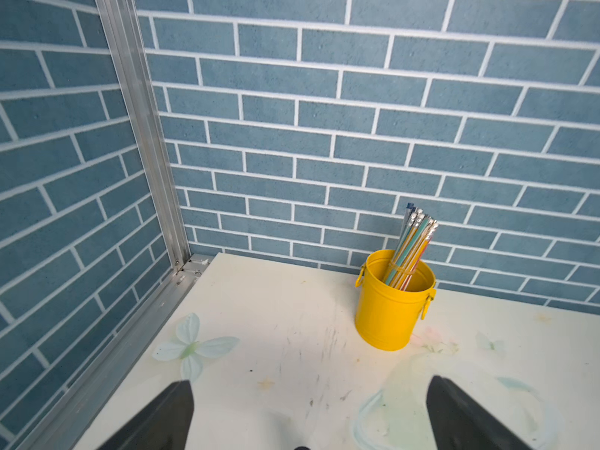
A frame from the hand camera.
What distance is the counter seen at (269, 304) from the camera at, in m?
Depth: 0.446 m.
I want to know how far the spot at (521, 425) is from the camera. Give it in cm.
Looks like 29.6 cm.
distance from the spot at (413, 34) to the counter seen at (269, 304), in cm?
About 43.8 cm.
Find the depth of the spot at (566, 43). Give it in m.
I'd say 0.320 m.
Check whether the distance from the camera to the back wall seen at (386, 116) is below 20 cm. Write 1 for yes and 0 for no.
0
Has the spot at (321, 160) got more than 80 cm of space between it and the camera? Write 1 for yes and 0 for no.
0
